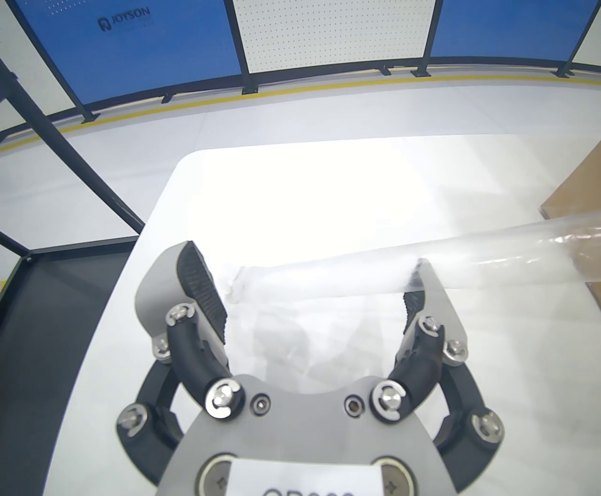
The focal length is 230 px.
(1) Which is further into the scene, the white worktop at (281,196) or the spot at (538,354)?
Solution: the white worktop at (281,196)
(2) So how far away from us is the spot at (398,172) in this picture? Use cm.
Solution: around 26.4 centimeters
(3) what is distance of the spot at (265,83) to the camera
Use cm.
Solution: around 184.9 centimeters
(4) How far is the white worktop at (281,196) away from the spot at (500,117)? Use cm.
Solution: around 203.5 centimeters
(5) Tell me the distance from the viewpoint to the spot at (168,139). Use cm.
Solution: around 149.6 centimeters
(6) camera to the spot at (449,109) distance pls
Use cm.
Solution: around 153.5 centimeters
(7) How far into the scene is the spot at (500,117), counting from the camera? Use cm.
Solution: around 146.7 centimeters
(8) Tell me how far into the scene the spot at (84,269) sits, measured from the camera. Use cm.
Solution: around 48.4 centimeters
